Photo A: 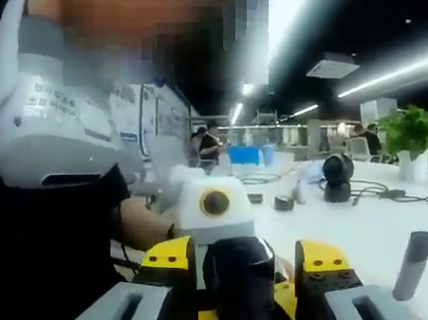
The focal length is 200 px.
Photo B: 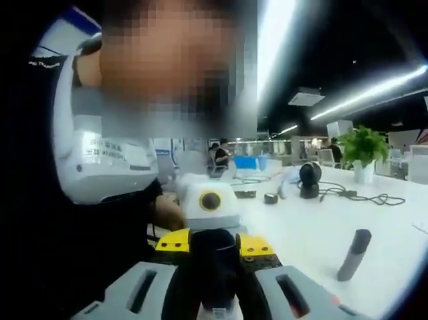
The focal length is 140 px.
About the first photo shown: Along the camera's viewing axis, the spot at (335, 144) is 4.42 m out.
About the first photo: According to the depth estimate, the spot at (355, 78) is 3.38 m from the camera.
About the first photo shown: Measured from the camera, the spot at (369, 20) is 1.60 m away.
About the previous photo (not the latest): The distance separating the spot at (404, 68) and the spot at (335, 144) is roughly 2.66 m.
